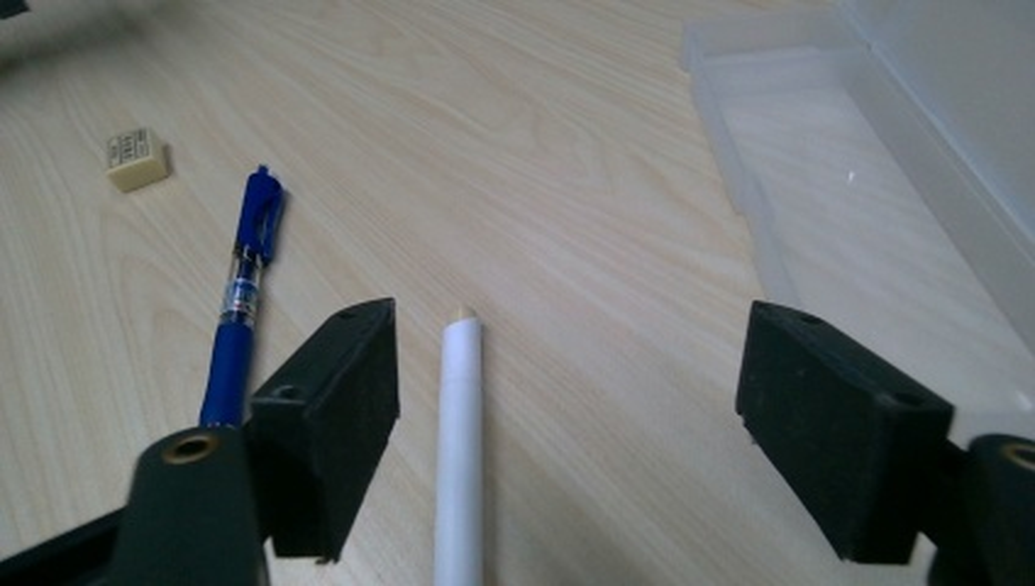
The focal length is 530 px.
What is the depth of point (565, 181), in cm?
22.6
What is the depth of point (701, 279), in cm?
18.7
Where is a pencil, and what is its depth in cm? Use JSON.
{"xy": [460, 450], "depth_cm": 14.9}
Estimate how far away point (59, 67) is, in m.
0.357
